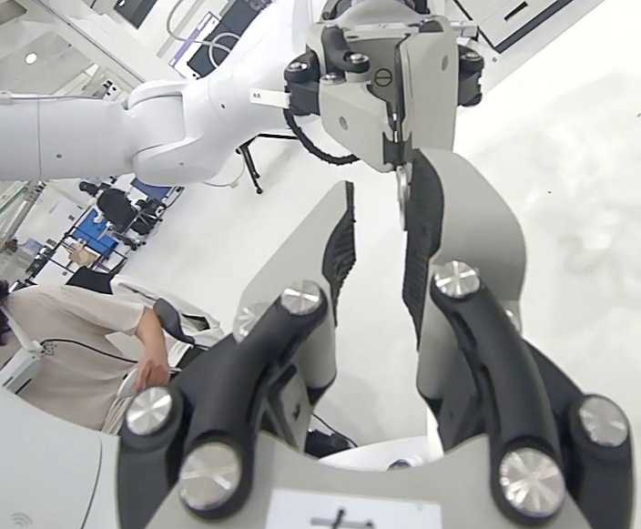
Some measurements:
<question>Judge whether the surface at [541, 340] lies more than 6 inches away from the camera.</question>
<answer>yep</answer>
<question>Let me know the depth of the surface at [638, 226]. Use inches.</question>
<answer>11.0 inches</answer>
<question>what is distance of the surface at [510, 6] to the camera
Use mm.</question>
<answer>1772 millimeters</answer>
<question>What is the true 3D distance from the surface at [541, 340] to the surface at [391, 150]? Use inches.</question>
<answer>8.7 inches</answer>
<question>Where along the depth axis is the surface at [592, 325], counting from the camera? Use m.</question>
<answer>0.277 meters</answer>
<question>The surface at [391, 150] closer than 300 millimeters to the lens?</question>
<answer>yep</answer>
